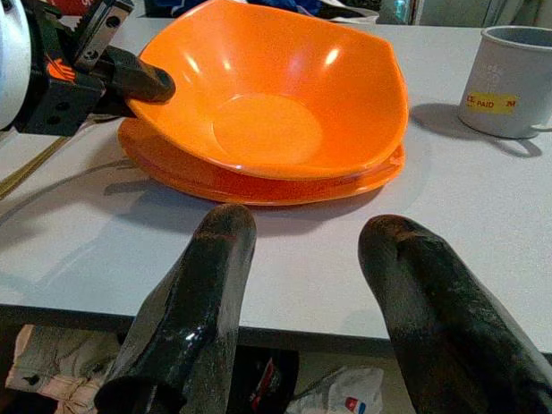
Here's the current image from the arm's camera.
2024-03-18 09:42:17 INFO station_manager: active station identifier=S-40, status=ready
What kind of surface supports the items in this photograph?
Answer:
The items rest on a plain, light-coloured tabletop.
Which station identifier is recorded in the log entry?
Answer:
The recorded station identifier is S-40.
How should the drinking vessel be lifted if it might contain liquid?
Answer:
Keep it upright and lift gently.
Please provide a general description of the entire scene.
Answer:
An orange bowl sits above an orange plate on a pale table, with a grey mug bearing a yellow sticker to the right. A black robotic gripper touches the rim of the bowl from the left, while two dark gripper fingers extend from the bottom of the view. Assorted items are partly visible below the edge of the table.
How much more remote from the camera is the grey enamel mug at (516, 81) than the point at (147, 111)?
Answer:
Around 7.1 centimeters
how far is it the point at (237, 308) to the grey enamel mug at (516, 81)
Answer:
Around 31.2 centimeters
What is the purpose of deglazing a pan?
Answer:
To loosen browned bits for a sauce.
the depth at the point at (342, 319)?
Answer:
Around 16.6 centimeters
